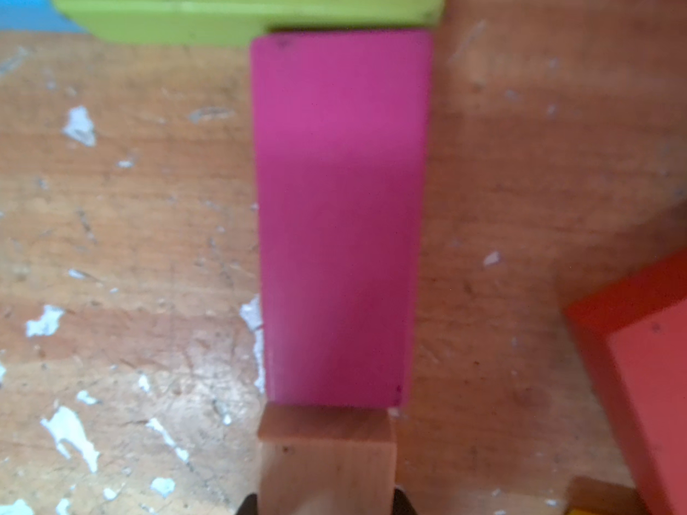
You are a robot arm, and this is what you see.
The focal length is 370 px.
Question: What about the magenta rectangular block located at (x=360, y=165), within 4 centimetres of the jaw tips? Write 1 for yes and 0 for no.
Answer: 0

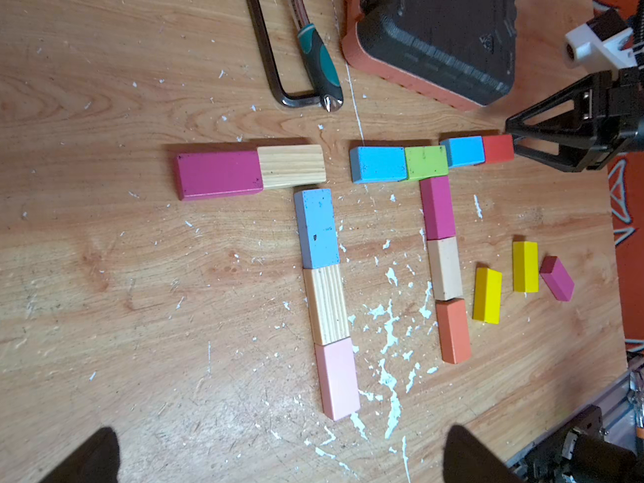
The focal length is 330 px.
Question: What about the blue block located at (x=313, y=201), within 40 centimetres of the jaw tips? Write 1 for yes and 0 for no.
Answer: 1

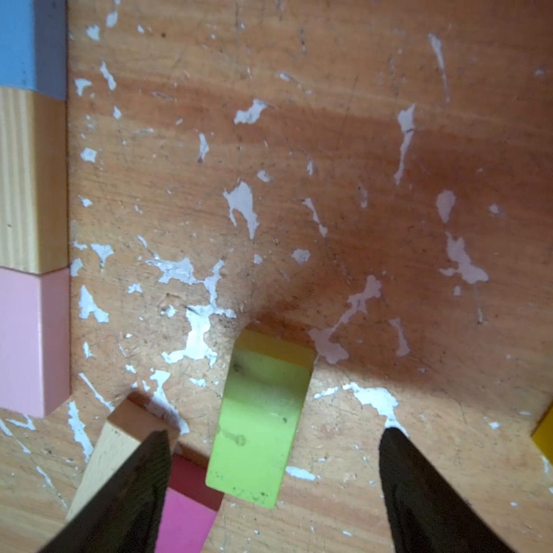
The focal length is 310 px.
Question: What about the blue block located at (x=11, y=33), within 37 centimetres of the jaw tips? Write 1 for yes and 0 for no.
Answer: 1

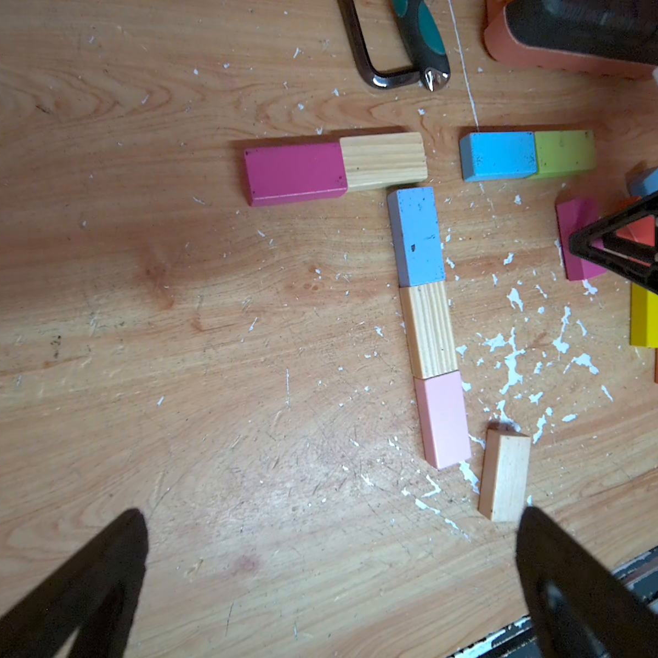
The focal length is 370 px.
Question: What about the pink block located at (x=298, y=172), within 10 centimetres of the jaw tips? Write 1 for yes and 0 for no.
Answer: 0

